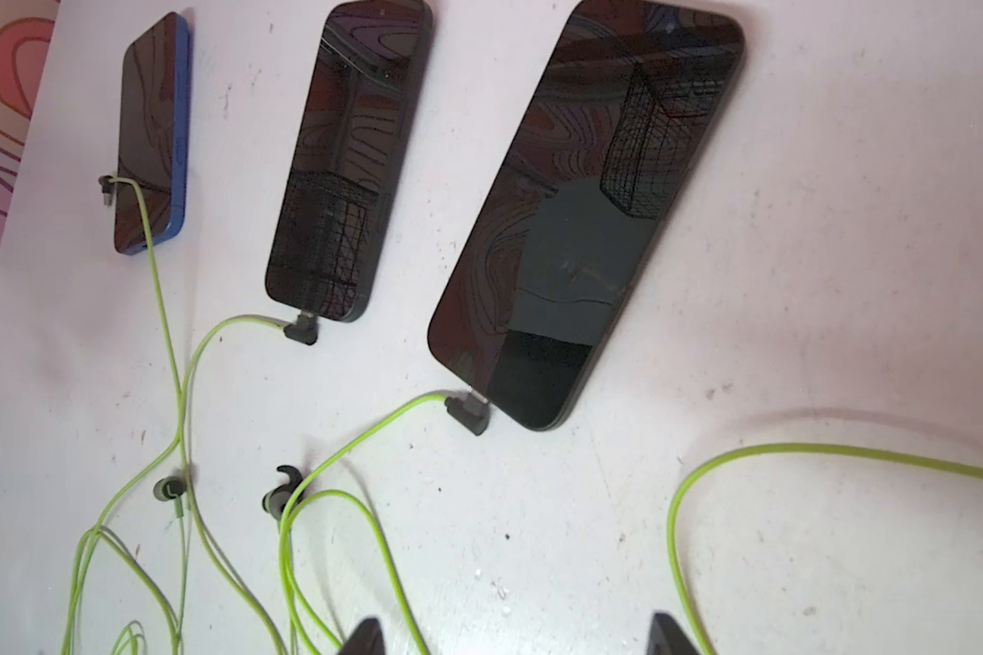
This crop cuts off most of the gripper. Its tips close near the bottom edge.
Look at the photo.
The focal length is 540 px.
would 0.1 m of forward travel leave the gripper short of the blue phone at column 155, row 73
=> Yes.
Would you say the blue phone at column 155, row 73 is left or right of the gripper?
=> left
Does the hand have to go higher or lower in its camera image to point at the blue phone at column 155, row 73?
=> up
